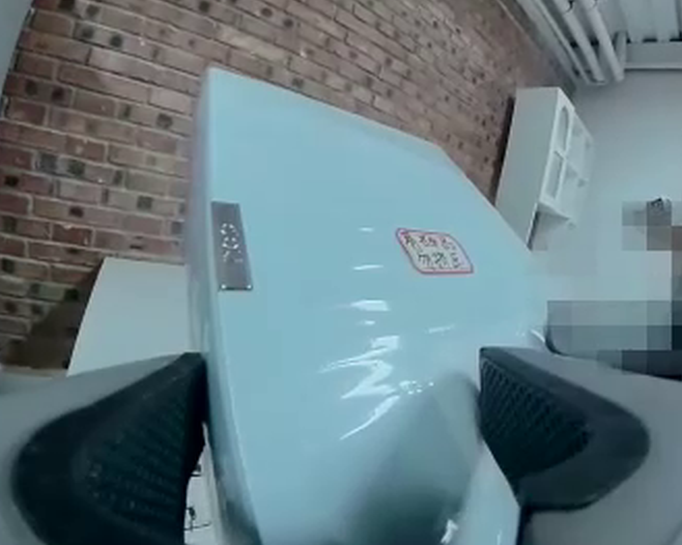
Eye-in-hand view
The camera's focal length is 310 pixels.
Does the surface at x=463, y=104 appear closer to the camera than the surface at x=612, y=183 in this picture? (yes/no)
Yes
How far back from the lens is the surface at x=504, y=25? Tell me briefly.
132 cm, roughly.
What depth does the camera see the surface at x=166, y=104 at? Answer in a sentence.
The surface at x=166, y=104 sits about 68 cm away.
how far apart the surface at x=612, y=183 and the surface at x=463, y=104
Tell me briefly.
Close to 163 cm.
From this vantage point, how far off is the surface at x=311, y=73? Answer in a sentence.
I'd estimate 87 cm.
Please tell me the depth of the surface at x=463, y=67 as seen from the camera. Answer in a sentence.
I'd estimate 124 cm.
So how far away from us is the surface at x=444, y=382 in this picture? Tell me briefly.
Roughly 10 cm from the viewpoint.
